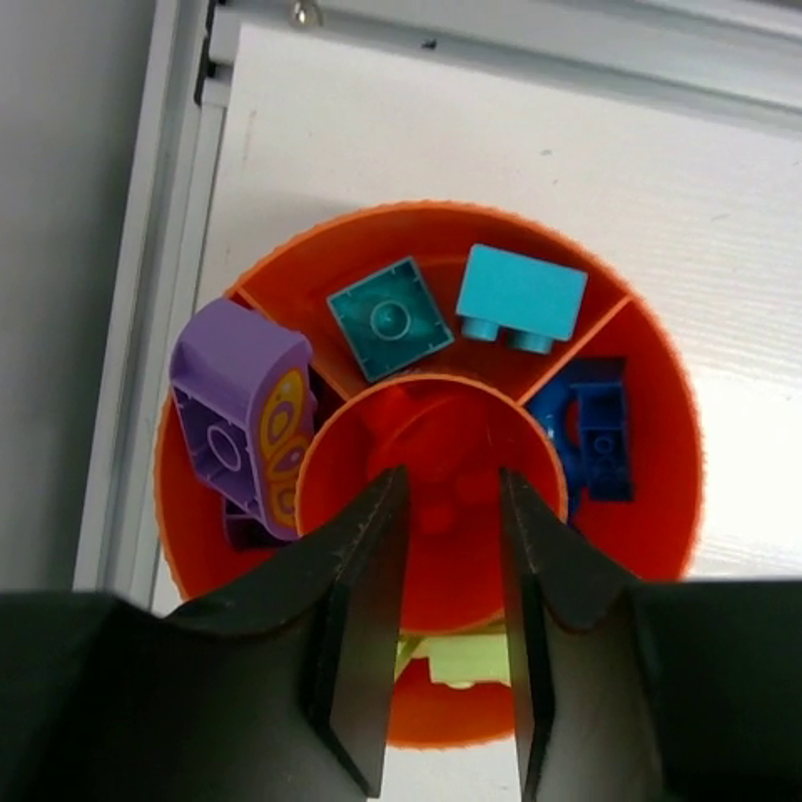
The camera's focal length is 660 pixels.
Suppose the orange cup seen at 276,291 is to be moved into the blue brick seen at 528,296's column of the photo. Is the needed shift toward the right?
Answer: yes
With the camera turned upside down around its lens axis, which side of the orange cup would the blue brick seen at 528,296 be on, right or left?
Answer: left
